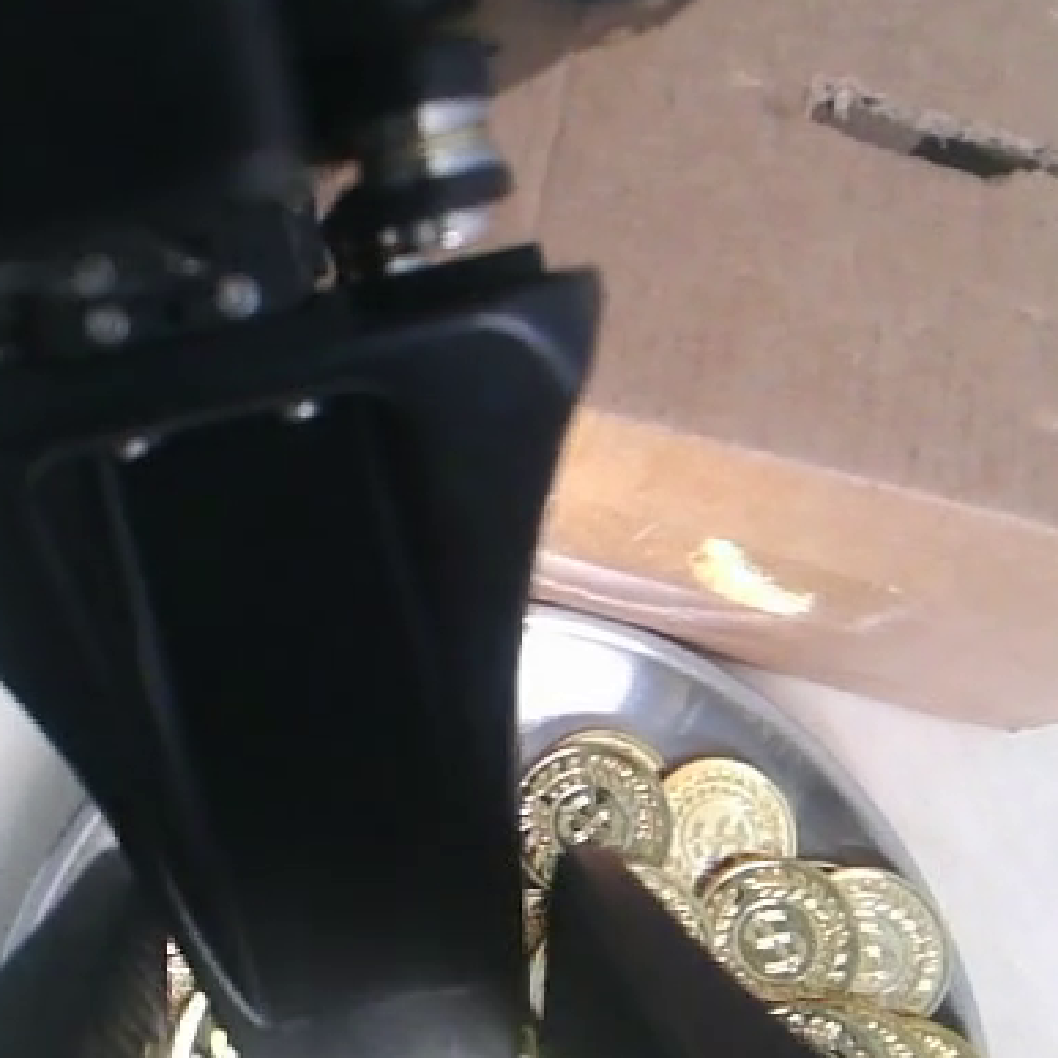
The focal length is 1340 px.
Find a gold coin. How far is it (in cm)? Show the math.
Location: (903, 941)
Edge pixels: (883, 870), (908, 1013)
Apparent span = sqrt((908 - 883)^2 + (1013 - 870)^2) = 145 px
True span ≈ 2.9 cm
Distance from the camera = focal length * true span / apparent span = 1340 * 2.9 / 145 = 26.8 cm
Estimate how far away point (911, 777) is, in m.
0.310
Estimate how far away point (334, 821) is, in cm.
9.3
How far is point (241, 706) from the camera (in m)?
0.086
